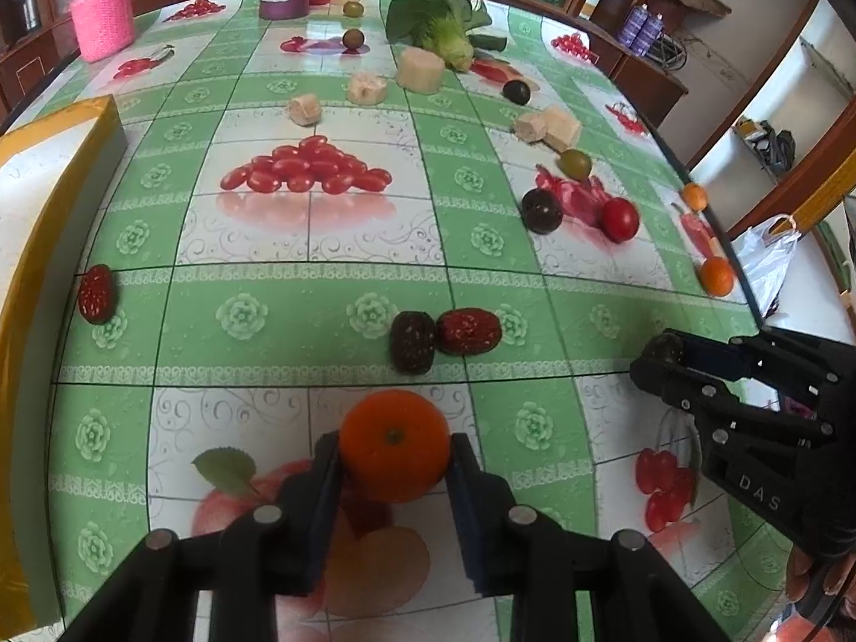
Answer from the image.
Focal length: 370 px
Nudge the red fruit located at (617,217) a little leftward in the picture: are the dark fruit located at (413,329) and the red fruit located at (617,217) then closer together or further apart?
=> Closer together.
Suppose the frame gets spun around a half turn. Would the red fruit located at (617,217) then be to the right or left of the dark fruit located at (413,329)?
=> Left.
